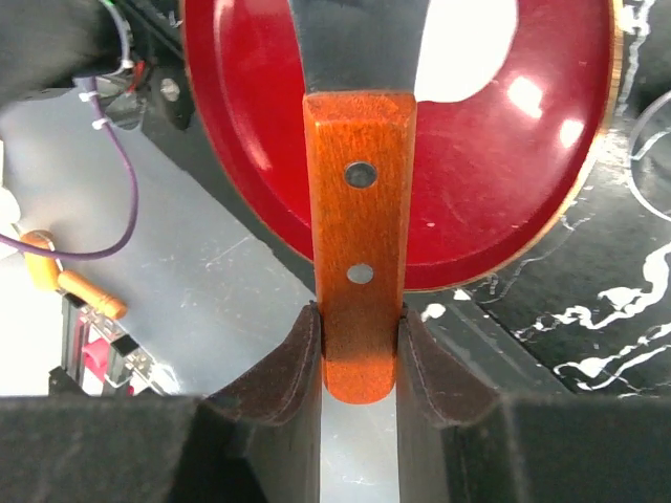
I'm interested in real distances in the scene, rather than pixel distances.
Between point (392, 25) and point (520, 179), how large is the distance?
8.64 inches

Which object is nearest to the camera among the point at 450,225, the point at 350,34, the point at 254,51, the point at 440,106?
the point at 350,34

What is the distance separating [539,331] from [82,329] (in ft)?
2.472

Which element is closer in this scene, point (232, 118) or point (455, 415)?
point (455, 415)

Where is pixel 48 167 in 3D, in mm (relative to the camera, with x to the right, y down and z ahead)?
(-380, -112, 631)

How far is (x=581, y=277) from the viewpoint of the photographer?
0.931 ft

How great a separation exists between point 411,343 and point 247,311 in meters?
0.429

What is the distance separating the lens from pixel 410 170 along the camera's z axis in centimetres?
9.7

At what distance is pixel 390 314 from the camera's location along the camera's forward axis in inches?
4.91

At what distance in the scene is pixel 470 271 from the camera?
0.304 m

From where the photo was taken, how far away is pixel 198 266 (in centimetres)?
53.2

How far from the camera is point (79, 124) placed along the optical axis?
53.9cm

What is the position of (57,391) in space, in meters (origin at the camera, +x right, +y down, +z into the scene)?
(-0.529, 0.267, 0.899)

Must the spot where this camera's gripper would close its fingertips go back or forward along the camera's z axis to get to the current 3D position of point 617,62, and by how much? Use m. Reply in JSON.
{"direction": "forward", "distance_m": 0.056}

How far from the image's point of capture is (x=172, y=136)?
0.454m

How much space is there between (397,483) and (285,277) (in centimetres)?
27.2

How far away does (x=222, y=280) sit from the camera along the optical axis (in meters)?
0.517

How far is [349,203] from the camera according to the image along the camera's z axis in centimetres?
10.1

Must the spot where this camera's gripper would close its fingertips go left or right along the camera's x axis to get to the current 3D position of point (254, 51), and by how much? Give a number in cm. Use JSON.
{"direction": "left", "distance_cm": 6.5}

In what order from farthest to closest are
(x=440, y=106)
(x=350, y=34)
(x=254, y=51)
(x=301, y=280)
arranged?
(x=301, y=280), (x=254, y=51), (x=440, y=106), (x=350, y=34)

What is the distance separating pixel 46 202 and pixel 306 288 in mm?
471

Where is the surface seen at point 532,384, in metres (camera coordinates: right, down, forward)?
(0.156, 0.105, 0.346)

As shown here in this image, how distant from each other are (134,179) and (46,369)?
0.613 metres

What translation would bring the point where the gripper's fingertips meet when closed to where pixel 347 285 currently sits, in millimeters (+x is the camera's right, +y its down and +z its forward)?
(0, -10, -31)

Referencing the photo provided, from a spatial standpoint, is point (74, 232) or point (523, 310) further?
point (74, 232)

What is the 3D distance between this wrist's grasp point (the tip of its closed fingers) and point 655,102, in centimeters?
19.0

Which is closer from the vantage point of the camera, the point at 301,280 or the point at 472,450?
the point at 472,450
